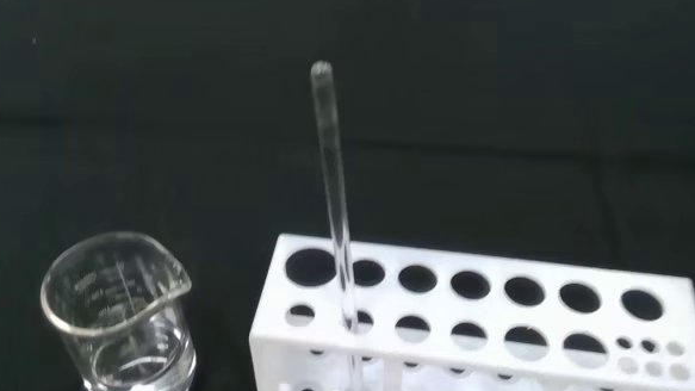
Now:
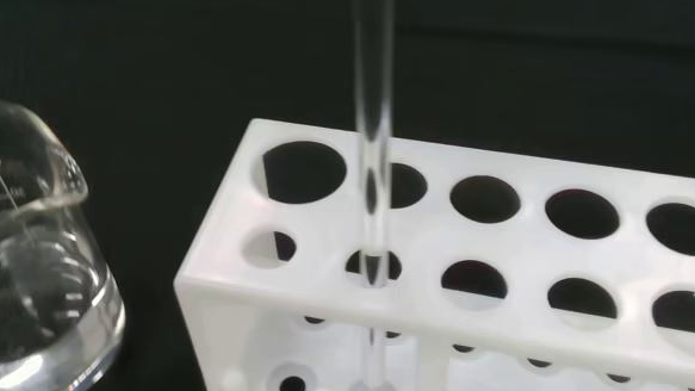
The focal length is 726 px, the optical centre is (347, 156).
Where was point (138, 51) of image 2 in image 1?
[174, 164]
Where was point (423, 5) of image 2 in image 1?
[376, 119]
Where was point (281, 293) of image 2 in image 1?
[309, 339]
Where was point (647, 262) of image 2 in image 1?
[503, 311]
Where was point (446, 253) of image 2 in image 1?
[397, 311]
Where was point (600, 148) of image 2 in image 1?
[497, 225]
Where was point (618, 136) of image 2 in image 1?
[509, 216]
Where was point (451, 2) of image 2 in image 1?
[395, 117]
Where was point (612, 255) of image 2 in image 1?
[485, 308]
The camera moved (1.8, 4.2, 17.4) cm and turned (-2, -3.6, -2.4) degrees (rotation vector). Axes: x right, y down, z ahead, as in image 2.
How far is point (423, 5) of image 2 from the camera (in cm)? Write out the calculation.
In image 1: (376, 119)
Lens distortion: small
Without the rotation = (376, 119) rotated by (2, 3.6, 2.4) degrees = (424, 96)
Parallax in y = 96 - 5 = 91 px
Pixels from centre = 96 - 156 = -60 px
Depth = (focal length × move down - pixels from centre × move ahead) / parallax = (726 × 4.2 - (-60) × 17.4) / 91 = (3049.2 - (-1044)) / 91 = 4093.2 / 91 = 45.0 cm
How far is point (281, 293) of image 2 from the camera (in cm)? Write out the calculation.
In image 1: (309, 339)
Lens distortion: small
Without the rotation = (309, 339) rotated by (2, 3.6, 2.4) degrees = (348, 311)
Parallax in x = 348 - 281 = 67 px
Pixels from centre = 348 - 347 = 1 px
Depth = (focal length × move right - pixels from centre × move ahead) / parallax = (726 × 1.8 - 1 × 17.4) / 67 = (1306.8 - 17.4) / 67 = 1289.4 / 67 = 19.2 cm
